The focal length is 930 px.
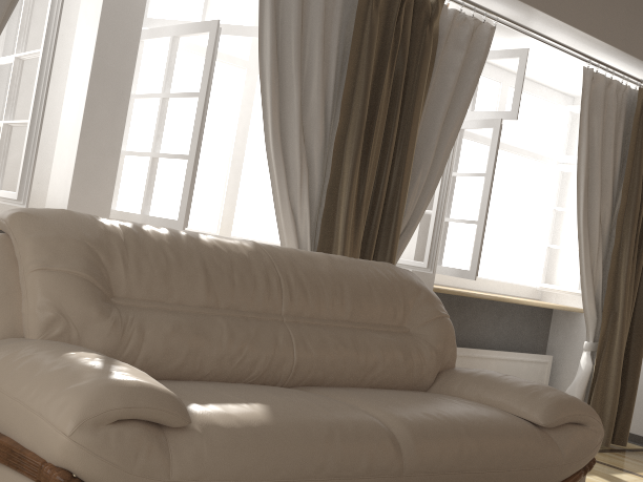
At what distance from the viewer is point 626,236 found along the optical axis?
226 inches

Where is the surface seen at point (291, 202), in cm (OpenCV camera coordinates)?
(-13, -17, 411)

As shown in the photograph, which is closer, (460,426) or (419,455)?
(419,455)

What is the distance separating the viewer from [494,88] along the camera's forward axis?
20.7 ft

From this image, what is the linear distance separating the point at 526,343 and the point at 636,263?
101 cm

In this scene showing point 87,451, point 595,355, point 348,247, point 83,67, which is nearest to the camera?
point 87,451

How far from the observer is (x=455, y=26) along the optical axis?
4.70m

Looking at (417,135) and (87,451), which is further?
(417,135)

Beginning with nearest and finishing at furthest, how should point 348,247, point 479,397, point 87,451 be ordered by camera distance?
point 87,451 < point 479,397 < point 348,247

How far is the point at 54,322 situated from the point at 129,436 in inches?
22.8

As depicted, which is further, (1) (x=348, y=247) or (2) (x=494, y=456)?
(1) (x=348, y=247)

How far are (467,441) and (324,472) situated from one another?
60 cm

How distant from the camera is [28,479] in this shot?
2067mm

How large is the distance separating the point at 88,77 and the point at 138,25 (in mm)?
320

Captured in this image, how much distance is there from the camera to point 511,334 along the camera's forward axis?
646 centimetres

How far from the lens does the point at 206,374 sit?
110 inches

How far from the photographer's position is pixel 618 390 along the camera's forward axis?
570 cm

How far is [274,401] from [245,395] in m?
0.08

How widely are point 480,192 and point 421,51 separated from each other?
6.74 ft

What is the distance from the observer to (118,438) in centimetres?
201

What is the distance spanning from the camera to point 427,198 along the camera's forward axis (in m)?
4.65

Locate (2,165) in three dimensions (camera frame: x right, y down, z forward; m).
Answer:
(-1.28, -0.30, 3.68)

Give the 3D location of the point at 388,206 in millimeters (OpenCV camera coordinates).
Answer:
(311, -163, 4392)
